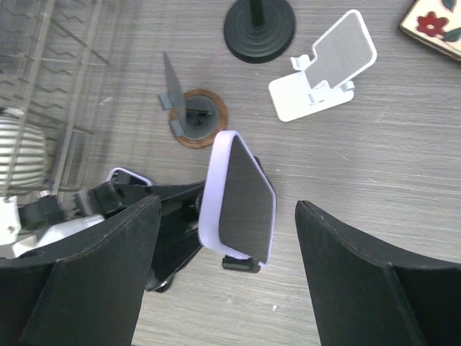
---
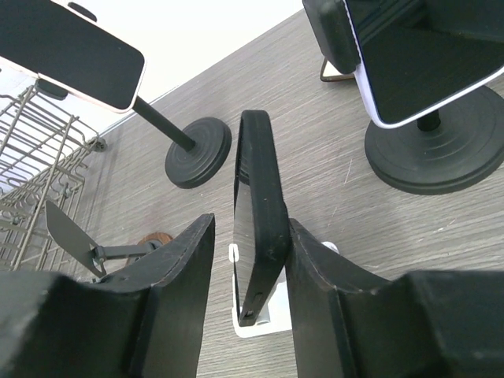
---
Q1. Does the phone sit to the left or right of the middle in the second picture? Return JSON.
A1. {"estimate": "left"}

